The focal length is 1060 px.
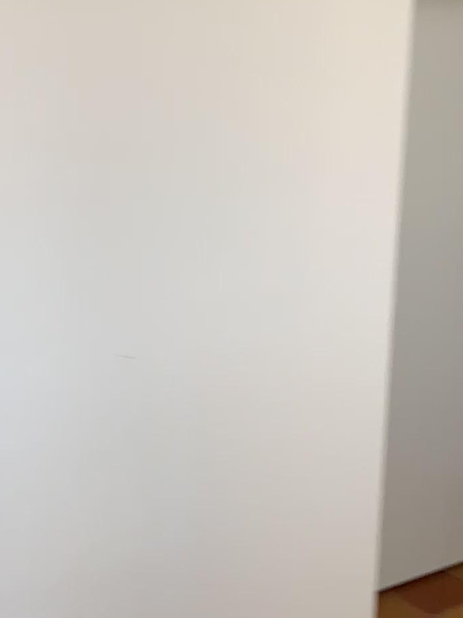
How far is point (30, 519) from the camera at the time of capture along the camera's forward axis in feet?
6.54

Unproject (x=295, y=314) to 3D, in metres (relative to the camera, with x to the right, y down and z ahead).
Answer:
(0.14, 0.01, 2.27)

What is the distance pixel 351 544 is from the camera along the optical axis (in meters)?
2.52

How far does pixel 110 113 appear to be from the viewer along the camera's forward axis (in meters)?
1.91

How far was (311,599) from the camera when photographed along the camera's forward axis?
97.8 inches

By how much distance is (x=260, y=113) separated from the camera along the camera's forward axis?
210 cm

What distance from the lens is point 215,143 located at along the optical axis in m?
2.05

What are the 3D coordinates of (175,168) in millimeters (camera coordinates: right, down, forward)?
(-107, -266, 2015)

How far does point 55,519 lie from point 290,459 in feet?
1.88

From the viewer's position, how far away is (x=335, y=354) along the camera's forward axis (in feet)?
7.74

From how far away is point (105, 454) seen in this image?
2063mm

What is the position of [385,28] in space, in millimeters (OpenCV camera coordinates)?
(322, -586, 2236)

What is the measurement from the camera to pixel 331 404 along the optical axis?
238cm
